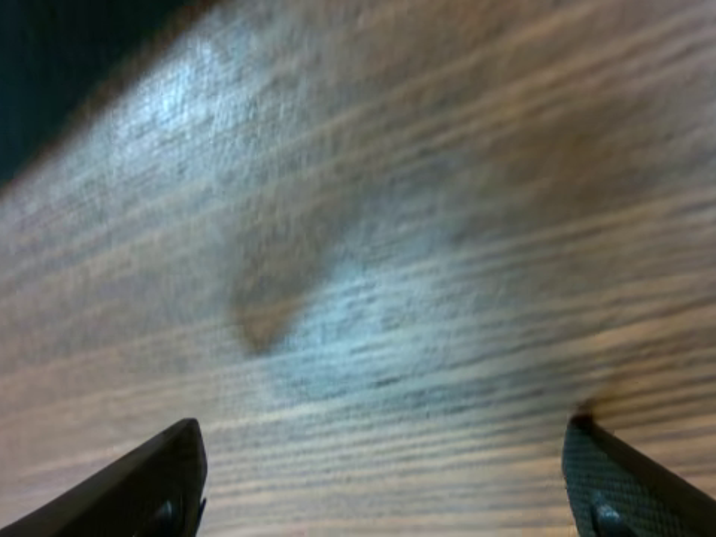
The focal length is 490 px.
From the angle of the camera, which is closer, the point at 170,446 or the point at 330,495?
the point at 170,446

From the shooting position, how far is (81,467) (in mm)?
159

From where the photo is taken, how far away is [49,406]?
0.139 metres

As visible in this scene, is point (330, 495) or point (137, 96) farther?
point (330, 495)

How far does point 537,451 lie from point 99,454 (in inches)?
4.98

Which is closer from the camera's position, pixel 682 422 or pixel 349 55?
pixel 349 55

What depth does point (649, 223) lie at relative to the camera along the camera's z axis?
6.4 cm

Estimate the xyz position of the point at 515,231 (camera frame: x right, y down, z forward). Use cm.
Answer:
(2.3, -0.5, 7.0)

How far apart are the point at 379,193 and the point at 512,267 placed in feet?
0.078

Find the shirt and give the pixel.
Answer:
[12,75]

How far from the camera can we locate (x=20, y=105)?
8.0 centimetres

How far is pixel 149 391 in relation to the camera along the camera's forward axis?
4.78 inches

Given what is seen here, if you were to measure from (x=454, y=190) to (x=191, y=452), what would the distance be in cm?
6.7

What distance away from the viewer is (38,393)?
0.136 m

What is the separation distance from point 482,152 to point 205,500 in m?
0.137

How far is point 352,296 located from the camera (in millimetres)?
86

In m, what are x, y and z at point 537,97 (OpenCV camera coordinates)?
(0.023, -0.021, 0.059)

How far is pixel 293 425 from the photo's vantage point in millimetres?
115
